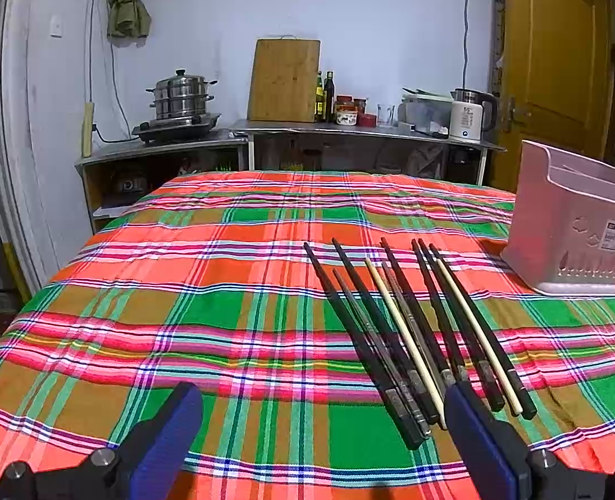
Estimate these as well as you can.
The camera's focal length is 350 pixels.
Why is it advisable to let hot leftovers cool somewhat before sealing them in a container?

Letting them cool somewhat reduces the steam that would otherwise condense inside the container and make the food soggy.

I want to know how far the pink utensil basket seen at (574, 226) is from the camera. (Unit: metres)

0.252

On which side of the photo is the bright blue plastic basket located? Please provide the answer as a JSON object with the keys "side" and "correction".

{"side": "right", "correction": "The plastic basket is pink, not bright blue."}

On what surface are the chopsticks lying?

The chopsticks are lying on a table covered with a multicoloured plaid cloth.

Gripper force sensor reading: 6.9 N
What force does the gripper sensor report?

The gripper sensor reports a force of 6.9 N.

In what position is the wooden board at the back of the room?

Upright, leaning against the wall

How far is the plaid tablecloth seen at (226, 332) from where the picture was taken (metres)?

0.233

